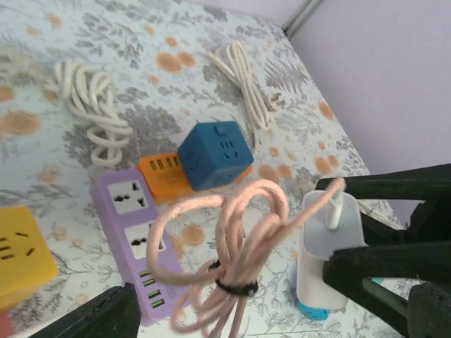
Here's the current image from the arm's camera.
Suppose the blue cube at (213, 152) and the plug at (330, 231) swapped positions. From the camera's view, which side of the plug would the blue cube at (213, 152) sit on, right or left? Right
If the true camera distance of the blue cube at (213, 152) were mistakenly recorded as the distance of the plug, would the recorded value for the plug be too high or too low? Too high
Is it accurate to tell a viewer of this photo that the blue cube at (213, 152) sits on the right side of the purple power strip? Yes
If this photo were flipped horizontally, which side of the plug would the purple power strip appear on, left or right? Right
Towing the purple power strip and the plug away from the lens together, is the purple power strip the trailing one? No
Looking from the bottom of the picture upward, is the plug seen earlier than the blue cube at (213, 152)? Yes
